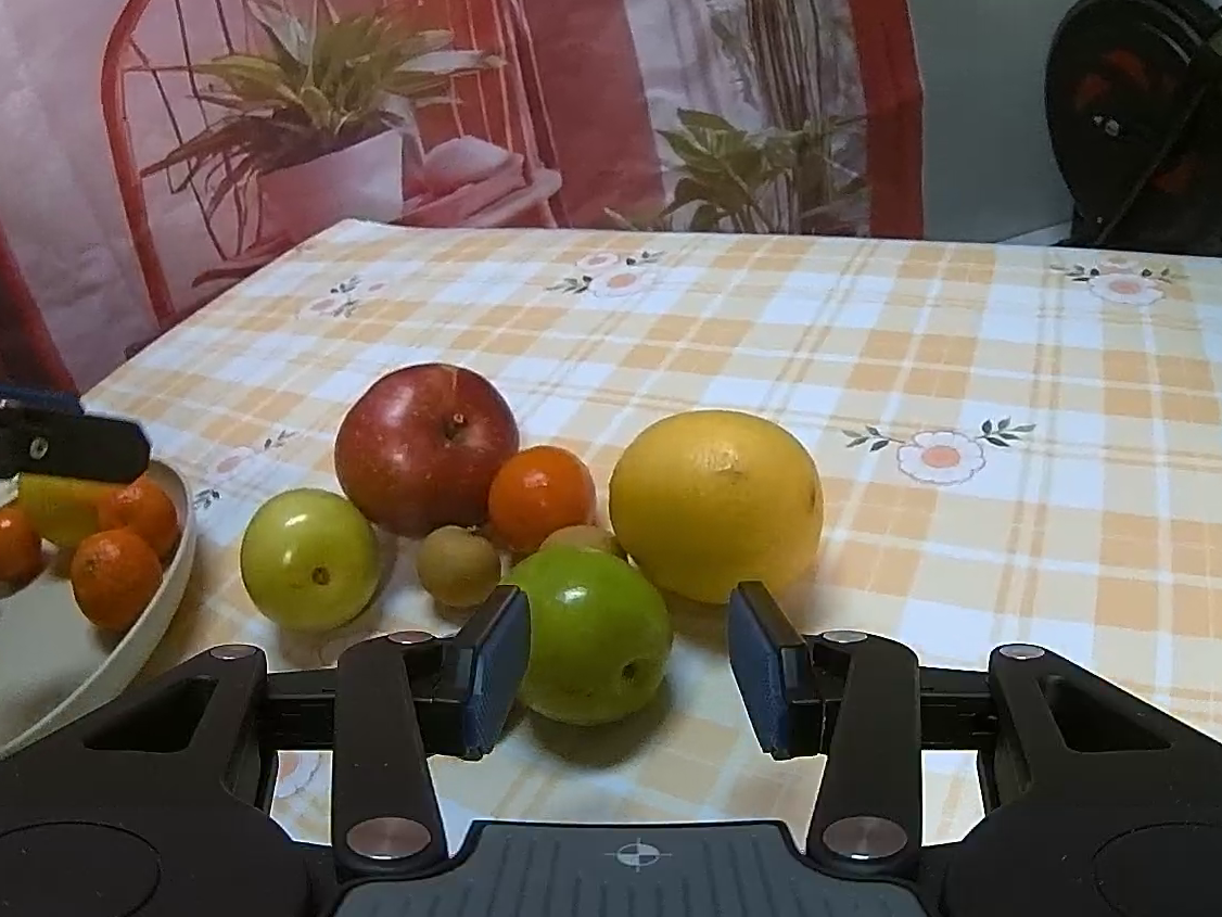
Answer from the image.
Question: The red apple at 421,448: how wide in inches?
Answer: 2.1 inches

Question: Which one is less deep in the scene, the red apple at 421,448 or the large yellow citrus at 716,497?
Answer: the large yellow citrus

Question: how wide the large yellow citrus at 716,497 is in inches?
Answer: 2.3 inches

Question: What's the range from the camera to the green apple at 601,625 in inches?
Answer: 7.5 inches

